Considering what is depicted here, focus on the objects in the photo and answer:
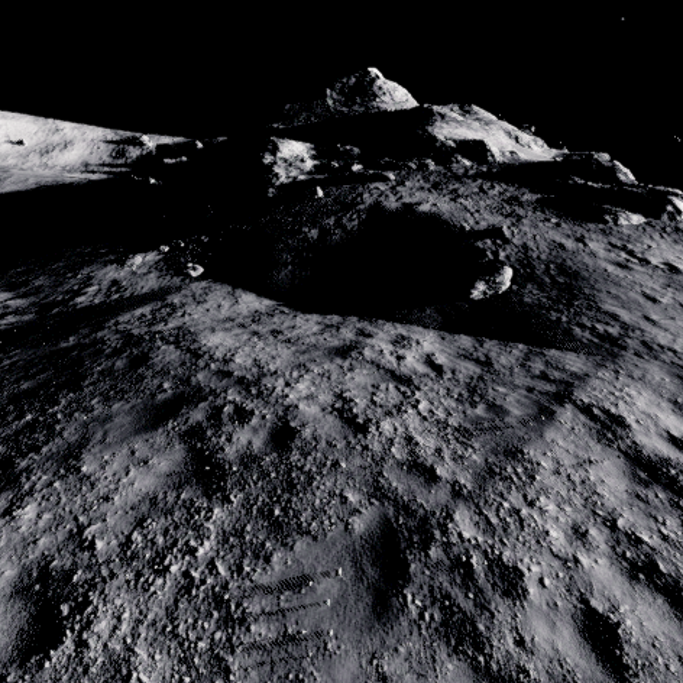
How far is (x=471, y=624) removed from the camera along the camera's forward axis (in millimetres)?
3948

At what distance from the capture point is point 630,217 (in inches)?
871

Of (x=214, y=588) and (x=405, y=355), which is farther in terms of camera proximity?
(x=405, y=355)

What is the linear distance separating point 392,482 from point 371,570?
130 cm

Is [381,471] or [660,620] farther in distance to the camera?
[381,471]

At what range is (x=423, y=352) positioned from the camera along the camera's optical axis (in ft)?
33.4

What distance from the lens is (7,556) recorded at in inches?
172

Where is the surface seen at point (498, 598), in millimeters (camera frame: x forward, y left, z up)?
(4186, -1461, -2400)

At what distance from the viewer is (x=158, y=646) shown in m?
3.67

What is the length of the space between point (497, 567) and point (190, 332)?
28.4 feet

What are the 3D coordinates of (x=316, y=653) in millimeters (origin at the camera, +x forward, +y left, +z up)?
(3658, 211, -2589)

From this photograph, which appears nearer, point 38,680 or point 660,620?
point 38,680

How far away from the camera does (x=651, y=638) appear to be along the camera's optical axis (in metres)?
3.96

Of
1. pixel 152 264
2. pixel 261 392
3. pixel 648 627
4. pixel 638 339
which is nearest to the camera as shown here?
pixel 648 627

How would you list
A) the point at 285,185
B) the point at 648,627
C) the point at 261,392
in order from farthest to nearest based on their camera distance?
1. the point at 285,185
2. the point at 261,392
3. the point at 648,627

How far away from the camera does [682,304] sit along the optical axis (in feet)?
43.2

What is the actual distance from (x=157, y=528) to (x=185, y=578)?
75 centimetres

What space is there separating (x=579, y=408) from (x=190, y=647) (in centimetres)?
650

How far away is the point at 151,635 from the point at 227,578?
798 mm

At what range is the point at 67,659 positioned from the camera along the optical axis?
3527mm

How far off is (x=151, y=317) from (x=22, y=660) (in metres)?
9.71

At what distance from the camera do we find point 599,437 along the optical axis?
6752mm

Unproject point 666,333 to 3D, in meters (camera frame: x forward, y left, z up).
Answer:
(11.09, -7.62, 0.15)
